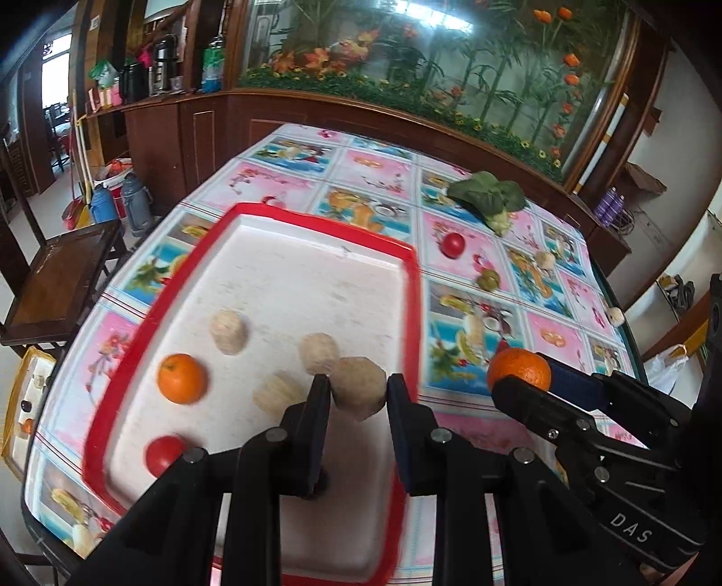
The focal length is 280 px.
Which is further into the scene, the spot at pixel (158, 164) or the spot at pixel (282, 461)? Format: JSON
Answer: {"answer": "spot at pixel (158, 164)"}
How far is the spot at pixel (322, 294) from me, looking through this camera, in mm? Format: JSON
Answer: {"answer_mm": 243}
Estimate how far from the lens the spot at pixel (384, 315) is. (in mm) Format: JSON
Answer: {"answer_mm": 245}
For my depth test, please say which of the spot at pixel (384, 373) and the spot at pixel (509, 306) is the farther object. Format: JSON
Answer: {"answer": "spot at pixel (509, 306)"}
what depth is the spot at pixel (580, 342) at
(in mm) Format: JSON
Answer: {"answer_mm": 301}
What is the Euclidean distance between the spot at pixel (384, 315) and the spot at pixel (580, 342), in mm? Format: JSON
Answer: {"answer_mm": 303}
